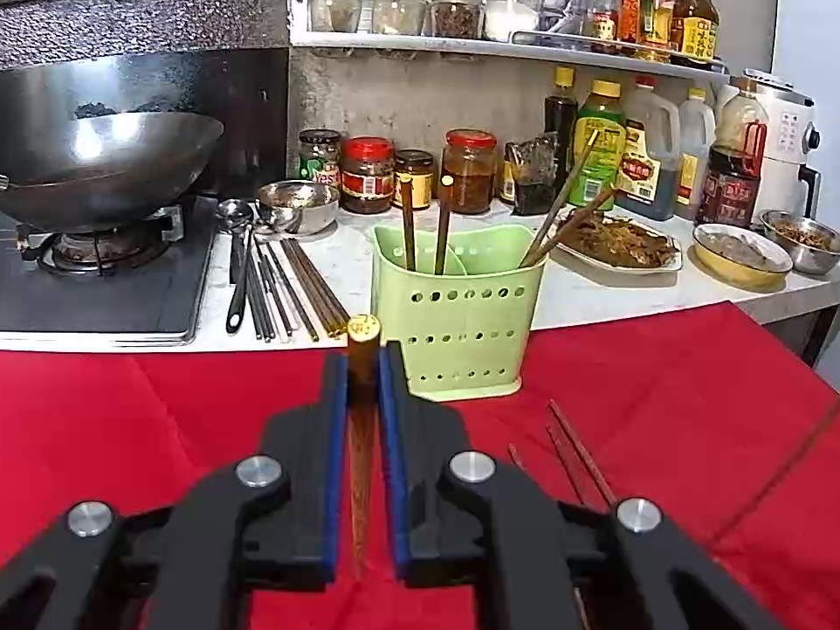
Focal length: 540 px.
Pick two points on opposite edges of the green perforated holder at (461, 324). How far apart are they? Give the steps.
Actual span ≈ 14.9 cm
Edges: (457, 233), (459, 398)
Apparent span = √((459 − 457)² + (398 − 233)²) = 165 px
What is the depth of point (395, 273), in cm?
40.4
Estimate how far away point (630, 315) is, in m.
0.594
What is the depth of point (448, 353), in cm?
44.0
